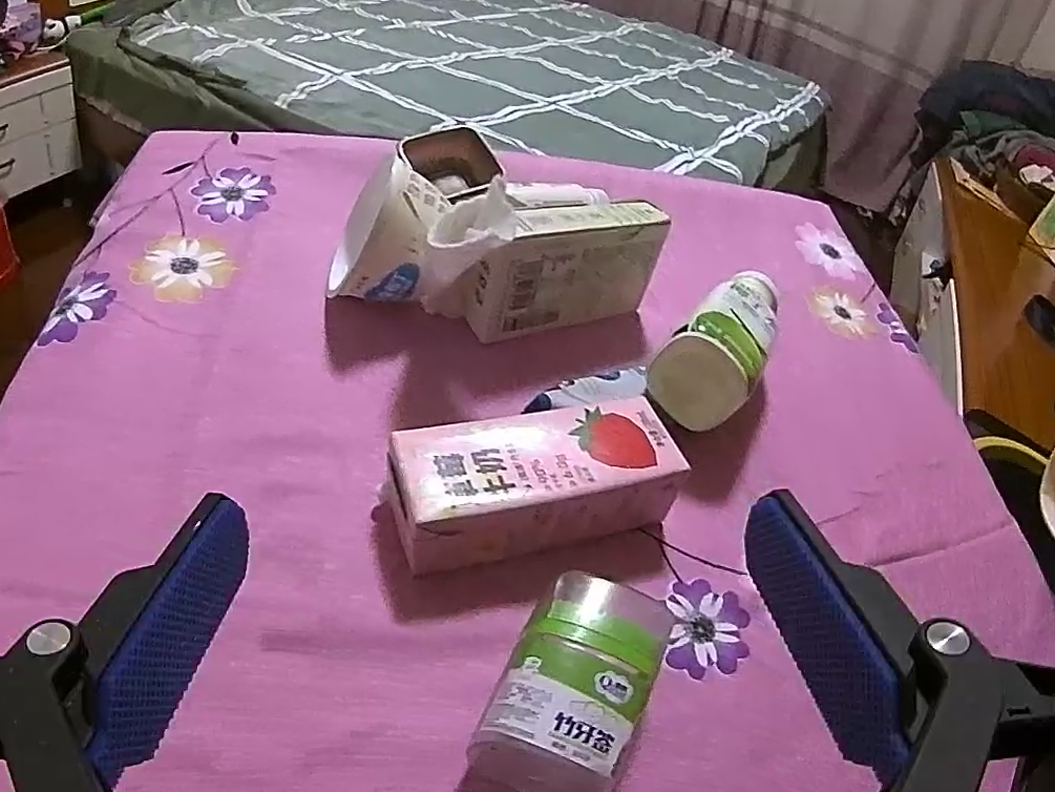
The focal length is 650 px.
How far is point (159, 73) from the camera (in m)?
1.339
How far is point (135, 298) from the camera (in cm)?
35.2
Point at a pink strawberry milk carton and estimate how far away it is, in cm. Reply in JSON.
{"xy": [521, 482], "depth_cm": 24.7}
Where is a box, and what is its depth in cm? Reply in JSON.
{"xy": [578, 265], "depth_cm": 36.3}
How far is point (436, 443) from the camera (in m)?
0.258
